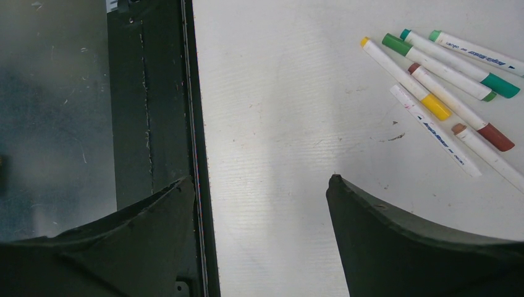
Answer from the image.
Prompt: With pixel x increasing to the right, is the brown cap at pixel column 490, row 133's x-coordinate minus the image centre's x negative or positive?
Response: positive

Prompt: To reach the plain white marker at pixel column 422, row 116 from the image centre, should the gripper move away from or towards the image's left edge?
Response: away from

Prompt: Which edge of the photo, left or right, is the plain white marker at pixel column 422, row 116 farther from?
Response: left

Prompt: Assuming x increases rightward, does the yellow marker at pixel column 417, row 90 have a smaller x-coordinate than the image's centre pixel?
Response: no

